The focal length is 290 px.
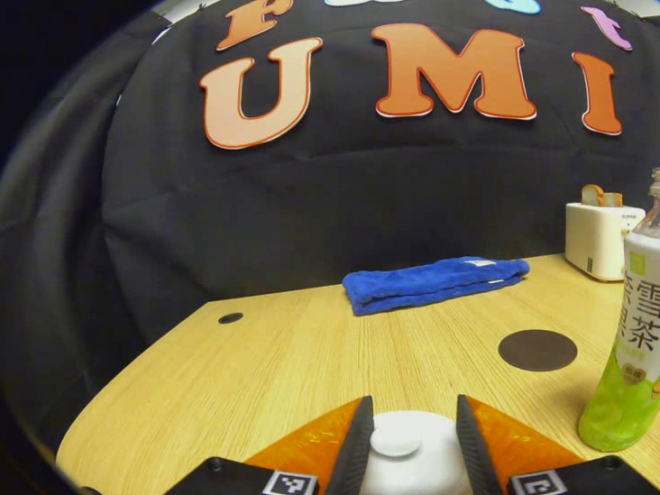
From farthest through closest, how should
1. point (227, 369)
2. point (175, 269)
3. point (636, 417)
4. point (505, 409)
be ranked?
point (175, 269), point (227, 369), point (505, 409), point (636, 417)

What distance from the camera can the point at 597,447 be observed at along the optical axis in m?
0.081

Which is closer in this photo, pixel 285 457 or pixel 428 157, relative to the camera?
pixel 285 457

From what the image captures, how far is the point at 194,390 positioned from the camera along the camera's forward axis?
305 millimetres

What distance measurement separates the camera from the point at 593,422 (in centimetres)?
9.4

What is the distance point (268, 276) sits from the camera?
0.670 metres

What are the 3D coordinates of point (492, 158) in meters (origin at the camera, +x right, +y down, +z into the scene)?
(0.316, -0.222, 0.500)

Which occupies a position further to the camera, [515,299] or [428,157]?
[428,157]

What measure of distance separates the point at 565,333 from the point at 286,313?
1.563 feet

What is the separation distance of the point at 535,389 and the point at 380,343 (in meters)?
0.211

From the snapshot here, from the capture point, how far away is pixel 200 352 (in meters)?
0.426

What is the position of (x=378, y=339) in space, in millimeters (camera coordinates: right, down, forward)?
(63, 144, 375)

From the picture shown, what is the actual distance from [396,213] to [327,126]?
256 millimetres

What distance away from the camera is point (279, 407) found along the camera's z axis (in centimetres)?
25.6

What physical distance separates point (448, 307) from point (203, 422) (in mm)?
405

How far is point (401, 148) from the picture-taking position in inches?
21.51

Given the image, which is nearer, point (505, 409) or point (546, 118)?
point (505, 409)

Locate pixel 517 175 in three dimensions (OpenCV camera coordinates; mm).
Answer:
(381, -190, 501)

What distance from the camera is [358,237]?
613 millimetres

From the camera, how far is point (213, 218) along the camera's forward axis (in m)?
0.642

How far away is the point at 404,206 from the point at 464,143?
19.9 cm

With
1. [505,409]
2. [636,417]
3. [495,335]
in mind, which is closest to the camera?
[636,417]

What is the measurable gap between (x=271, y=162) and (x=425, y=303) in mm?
449
